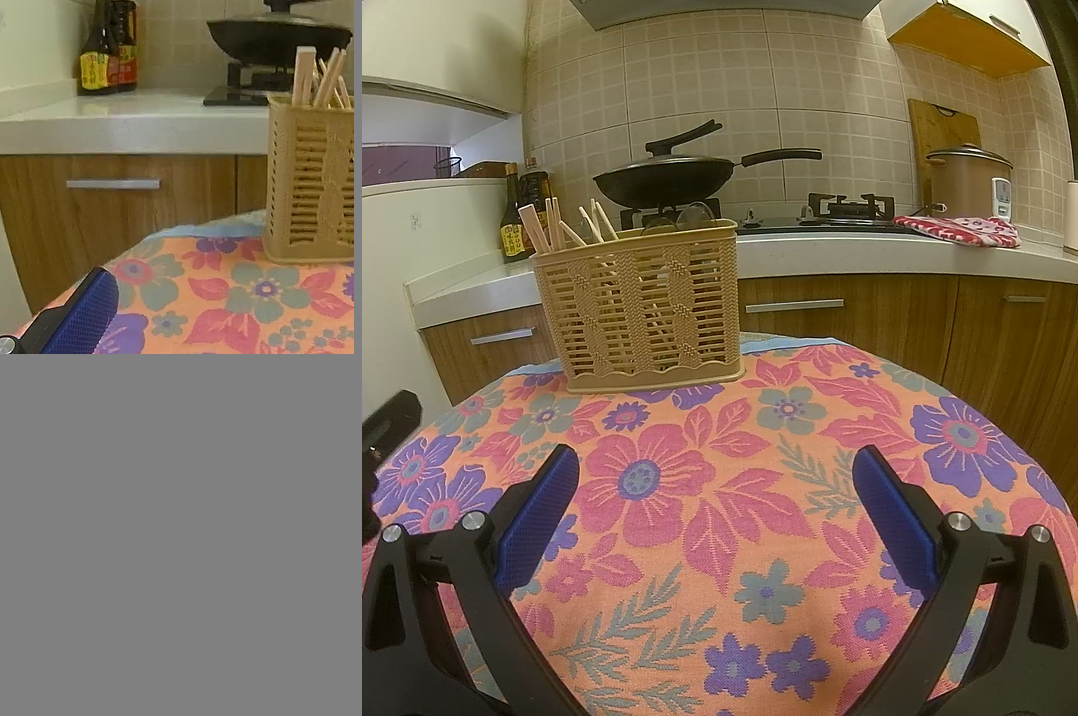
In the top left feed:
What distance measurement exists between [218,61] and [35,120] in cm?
65.1

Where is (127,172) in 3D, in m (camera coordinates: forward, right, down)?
(0.503, -0.071, -0.007)

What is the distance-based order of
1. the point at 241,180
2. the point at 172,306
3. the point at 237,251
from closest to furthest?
the point at 172,306
the point at 237,251
the point at 241,180

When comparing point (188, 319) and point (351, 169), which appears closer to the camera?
point (188, 319)

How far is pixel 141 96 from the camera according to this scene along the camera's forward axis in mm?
728

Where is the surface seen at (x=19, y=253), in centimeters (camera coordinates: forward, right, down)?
(58.9, -28.8, 13.2)

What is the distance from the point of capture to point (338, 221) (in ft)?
0.953

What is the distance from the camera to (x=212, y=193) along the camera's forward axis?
494mm

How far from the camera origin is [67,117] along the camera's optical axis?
1.585 feet

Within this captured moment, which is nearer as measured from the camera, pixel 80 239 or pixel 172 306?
pixel 172 306

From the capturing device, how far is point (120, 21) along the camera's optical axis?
34.10 inches

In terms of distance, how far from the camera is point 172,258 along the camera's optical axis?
331 millimetres

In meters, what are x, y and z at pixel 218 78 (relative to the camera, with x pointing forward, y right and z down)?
(1.009, 0.116, -0.287)

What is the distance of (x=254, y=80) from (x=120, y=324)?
2.004 feet

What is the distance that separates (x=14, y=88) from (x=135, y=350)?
1.694 ft

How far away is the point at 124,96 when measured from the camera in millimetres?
758

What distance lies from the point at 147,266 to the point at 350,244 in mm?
188

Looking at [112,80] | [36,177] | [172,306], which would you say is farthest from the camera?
[112,80]

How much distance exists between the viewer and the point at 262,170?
18.44 inches

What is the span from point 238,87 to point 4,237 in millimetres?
547

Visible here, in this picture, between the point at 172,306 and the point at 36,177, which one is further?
the point at 36,177

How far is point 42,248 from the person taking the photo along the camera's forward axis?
575 millimetres

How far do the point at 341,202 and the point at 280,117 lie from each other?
0.093 metres
